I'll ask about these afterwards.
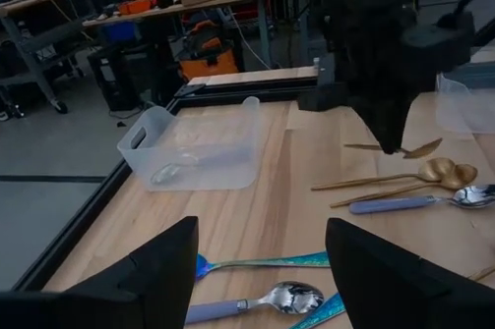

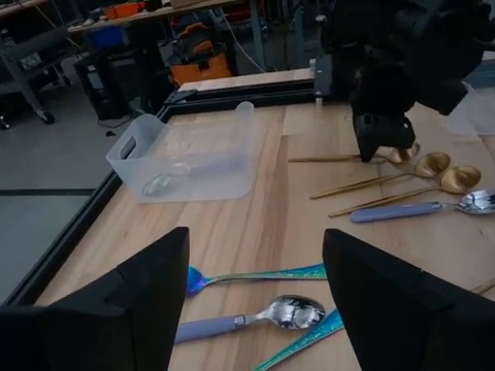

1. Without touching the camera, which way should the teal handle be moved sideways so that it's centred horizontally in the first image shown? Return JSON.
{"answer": "left"}
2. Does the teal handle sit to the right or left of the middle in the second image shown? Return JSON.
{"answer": "right"}
